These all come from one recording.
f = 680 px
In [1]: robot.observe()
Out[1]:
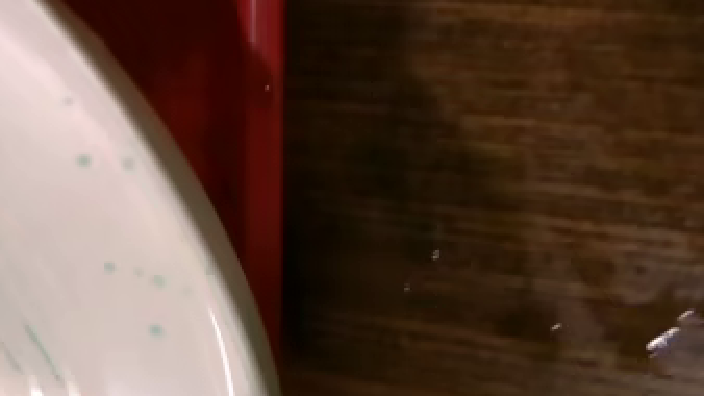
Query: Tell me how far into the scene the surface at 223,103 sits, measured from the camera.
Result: 9.6 cm
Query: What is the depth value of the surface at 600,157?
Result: 9.1 cm
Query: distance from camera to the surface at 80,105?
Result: 9.1 cm
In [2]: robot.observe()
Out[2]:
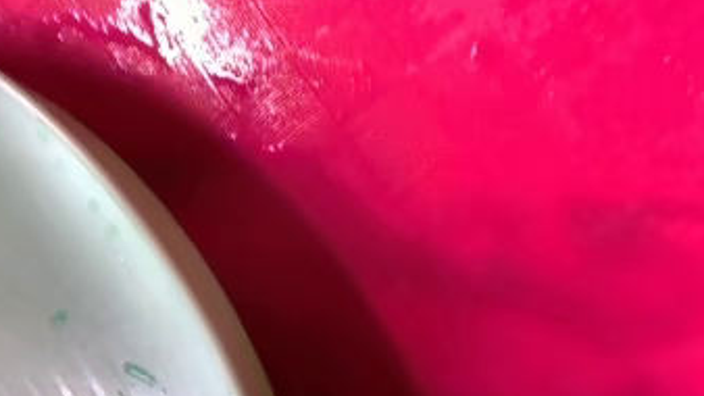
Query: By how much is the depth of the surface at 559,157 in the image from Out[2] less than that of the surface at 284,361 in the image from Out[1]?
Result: 2.2 cm
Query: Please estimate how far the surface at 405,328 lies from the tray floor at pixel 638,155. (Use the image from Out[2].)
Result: 3.8 cm
